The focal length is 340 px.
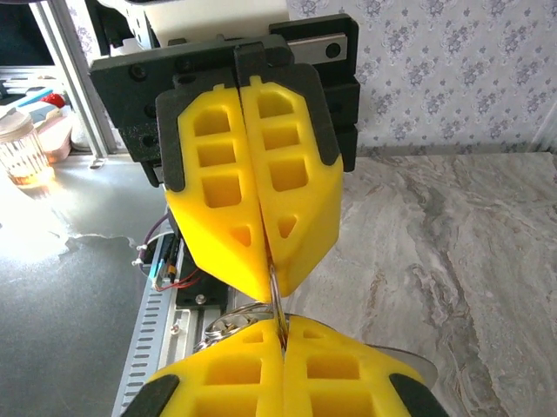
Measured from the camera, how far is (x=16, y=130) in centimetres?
58.7

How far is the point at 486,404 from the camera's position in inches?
14.85

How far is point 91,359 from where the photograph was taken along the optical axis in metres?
0.412

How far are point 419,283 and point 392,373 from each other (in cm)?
47.8

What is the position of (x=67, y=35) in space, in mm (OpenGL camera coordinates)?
(-374, 307, -592)

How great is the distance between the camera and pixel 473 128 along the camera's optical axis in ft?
2.571

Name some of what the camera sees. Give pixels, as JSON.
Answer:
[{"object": "keyring", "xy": [275, 294]}]

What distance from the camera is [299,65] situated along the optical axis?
0.114m

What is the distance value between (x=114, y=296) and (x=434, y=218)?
534mm

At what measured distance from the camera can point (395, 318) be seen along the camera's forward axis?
45.5 centimetres

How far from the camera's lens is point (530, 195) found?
651 millimetres

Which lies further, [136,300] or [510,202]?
[510,202]

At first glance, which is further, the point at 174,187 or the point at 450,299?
the point at 450,299

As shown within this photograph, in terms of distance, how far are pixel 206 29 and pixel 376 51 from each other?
0.594 metres

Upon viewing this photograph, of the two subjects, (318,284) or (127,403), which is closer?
(127,403)

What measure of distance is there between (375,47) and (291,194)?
2.150ft

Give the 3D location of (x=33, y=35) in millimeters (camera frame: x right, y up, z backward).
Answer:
(-752, 532, -1029)

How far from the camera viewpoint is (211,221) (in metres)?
0.090
